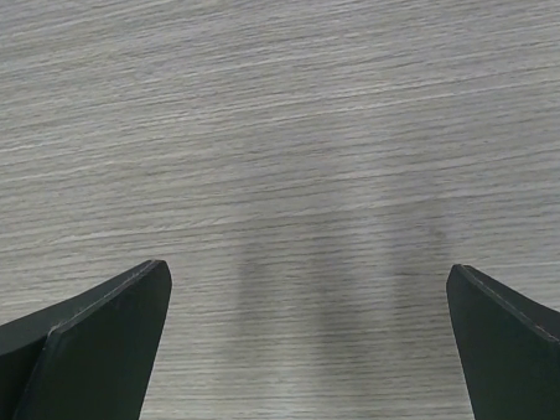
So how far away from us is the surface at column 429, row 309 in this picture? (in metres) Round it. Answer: 0.19
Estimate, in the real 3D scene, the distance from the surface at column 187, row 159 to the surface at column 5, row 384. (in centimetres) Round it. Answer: 17
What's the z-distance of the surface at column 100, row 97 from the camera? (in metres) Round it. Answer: 0.26
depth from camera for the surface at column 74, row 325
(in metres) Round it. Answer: 0.10
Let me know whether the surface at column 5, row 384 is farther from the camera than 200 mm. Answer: nope
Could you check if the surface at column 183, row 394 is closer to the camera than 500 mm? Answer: yep
